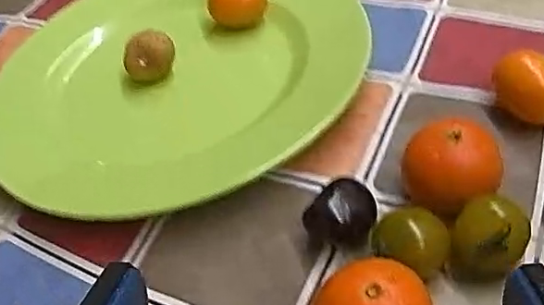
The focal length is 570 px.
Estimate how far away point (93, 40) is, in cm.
33.8
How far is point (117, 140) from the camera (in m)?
0.271
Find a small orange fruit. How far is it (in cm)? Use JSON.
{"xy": [524, 79], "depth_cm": 24.7}
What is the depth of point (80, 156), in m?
0.262
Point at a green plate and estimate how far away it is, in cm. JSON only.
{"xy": [81, 141], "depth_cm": 27.3}
